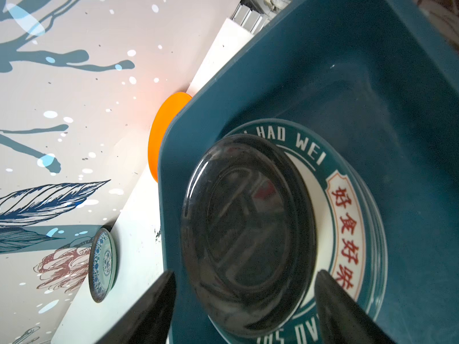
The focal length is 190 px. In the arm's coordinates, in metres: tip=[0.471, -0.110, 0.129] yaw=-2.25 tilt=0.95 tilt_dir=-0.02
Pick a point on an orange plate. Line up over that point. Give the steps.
Orange plate: pixel (178, 99)
Spot straight below the gripper: (288, 262)
Gap right in the picture ≈ -0.208 m
Gap up in the picture ≈ 0.210 m
Picture right, in the arm's axes = (cos(yaw), sin(yaw)) = (cos(-2.25), sin(-2.25)) = (-0.628, -0.778)
Picture up, in the arm's axes = (-sin(yaw), cos(yaw)) = (0.778, -0.628)
Move = gap right · picture right + gap up · picture up = -0.208 · (-0.628, -0.778) + 0.210 · (0.778, -0.628) = (0.294, 0.030) m
Goal = tip + move = (0.471, -0.110) + (0.294, 0.030) = (0.765, -0.080) m
Length of the move = √(0.294² + 0.030²) = 0.296 m
Lined up before moving (within 0.02 m)? 0.296 ≥ 0.02, so no
